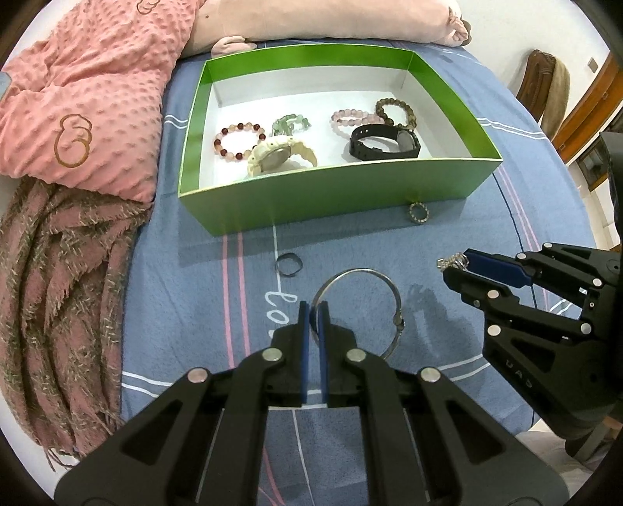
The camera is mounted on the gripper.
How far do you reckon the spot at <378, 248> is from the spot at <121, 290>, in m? Roughly 0.251 metres.
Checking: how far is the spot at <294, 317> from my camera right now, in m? Roughly 0.189 metres.
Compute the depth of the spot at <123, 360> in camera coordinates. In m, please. Roughly 0.163 metres.
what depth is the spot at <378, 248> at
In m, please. Roughly 0.208 metres.
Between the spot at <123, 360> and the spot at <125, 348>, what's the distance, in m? Roughly 0.014 metres.
